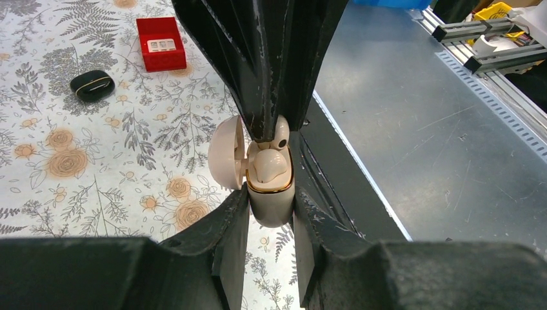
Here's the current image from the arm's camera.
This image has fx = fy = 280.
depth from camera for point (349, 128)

Around 449 millimetres.

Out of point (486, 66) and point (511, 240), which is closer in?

Point (511, 240) is nearer the lens.

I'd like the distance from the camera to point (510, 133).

I'd estimate 511 millimetres.

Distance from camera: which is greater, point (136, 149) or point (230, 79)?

Point (136, 149) is the farther one.

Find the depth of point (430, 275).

Around 31 millimetres.

